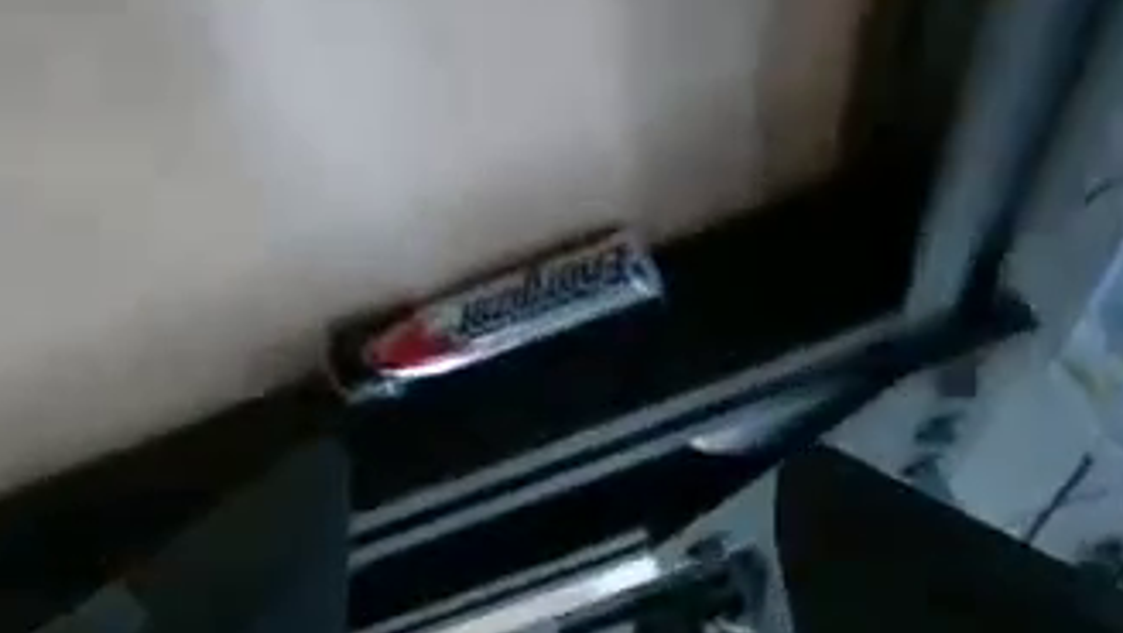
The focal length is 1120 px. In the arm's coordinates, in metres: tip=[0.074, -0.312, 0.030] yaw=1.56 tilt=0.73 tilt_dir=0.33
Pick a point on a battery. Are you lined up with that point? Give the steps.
Battery: at (501, 316)
Where the gripper would land if lowered straight down: (477, 189)
Offset right in the picture ~ 0.001 m
Offset up in the picture ~ -0.022 m
Picture right, in the arm's axes = (cos(yaw), sin(yaw)) = (cos(1.56), sin(1.56)) = (0.011, 1.000)
Picture up, in the arm's axes = (-sin(yaw), cos(yaw)) = (-1.000, 0.011)
Move = offset right * picture right + offset up * picture up = 0.001 * (0.011, 1.000) + (-0.022) * (-1.000, 0.011) = (0.022, 0.001) m
Goal = tip + move = (0.074, -0.312) + (0.022, 0.001) = (0.096, -0.311) m
Length of the move = sqrt(0.022**2 + 0.001**2) = 0.022 m
Lined up (within 0.02 m)? 0.022 >= 0.02, so no
